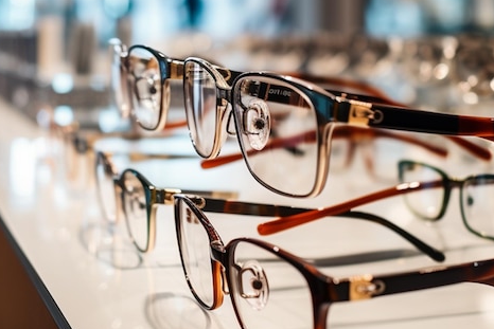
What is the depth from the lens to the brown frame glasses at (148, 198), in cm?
56.9
